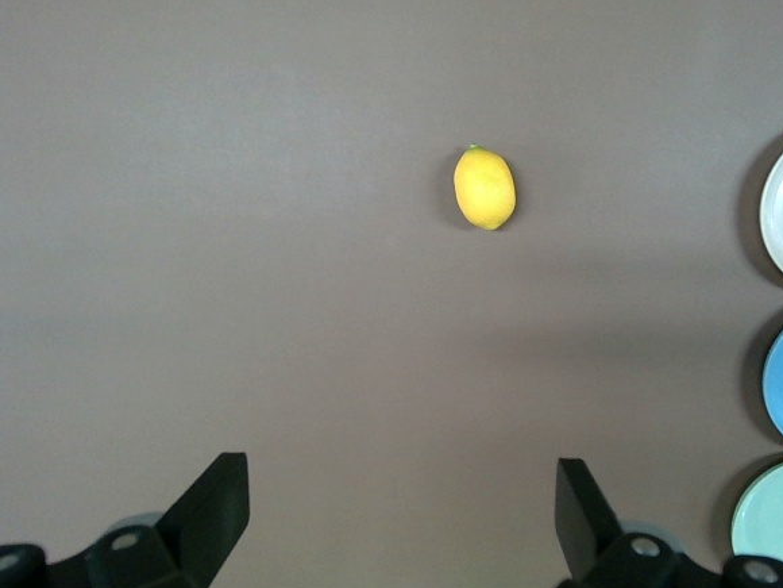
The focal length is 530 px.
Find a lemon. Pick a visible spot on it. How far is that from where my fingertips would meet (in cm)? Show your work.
Where the fingertips would meet: at (403, 483), depth ~ 16.4 cm
Lemon: at (481, 177), depth ~ 54.5 cm
Ahead = object depth - fingertip depth = 54.5 - 16.4 = 38.1 cm
Right of the fingertips ~ 5.7 cm
Down from the fingertips ~ -17.4 cm
Straight-line distance = sqrt(ahead**2 + right**2 + down**2) = sqrt(38.1**2 + 5.7**2 + (-17.4)**2) = 42.3 cm
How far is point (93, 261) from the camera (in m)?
0.62
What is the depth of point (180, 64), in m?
0.58
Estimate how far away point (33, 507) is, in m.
0.67
